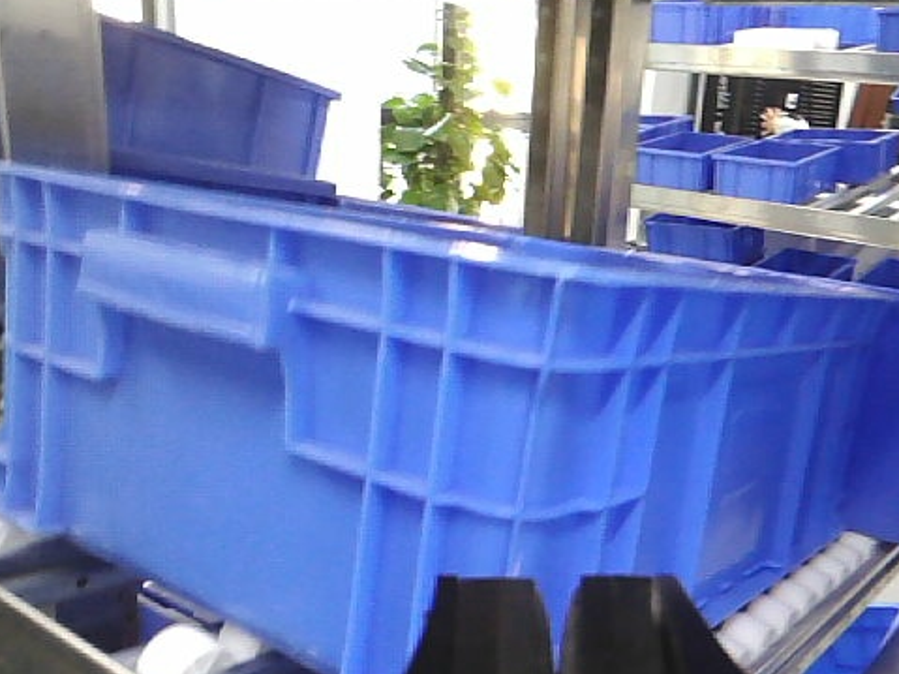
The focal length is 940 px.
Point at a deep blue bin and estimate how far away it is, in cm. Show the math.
Location: (777, 169)
Opposite edges: (713, 161), (834, 176)
Apparent span = sqrt((834 - 713)^2 + (176 - 161)^2) = 122 px
Physical span: about 37.5 cm
Depth = focal length * physical span / apparent span = 940 * 37.5 / 122 = 288.9 cm
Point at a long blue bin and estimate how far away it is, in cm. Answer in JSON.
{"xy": [295, 412], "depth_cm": 33.3}
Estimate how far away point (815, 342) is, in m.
0.496
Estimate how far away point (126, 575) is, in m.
0.452
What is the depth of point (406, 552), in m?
0.318
